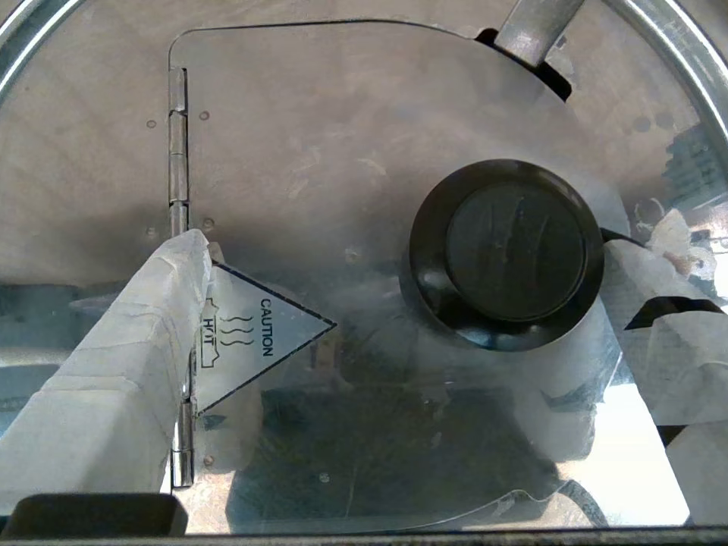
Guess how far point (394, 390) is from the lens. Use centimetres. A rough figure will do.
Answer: 13 cm
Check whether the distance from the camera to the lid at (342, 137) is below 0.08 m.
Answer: nope
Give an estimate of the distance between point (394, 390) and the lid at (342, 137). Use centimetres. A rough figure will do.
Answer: 7 cm
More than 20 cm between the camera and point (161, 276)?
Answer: nope
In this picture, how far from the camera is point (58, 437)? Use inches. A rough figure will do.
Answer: 3 in
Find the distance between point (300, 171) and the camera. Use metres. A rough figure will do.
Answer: 0.13 m
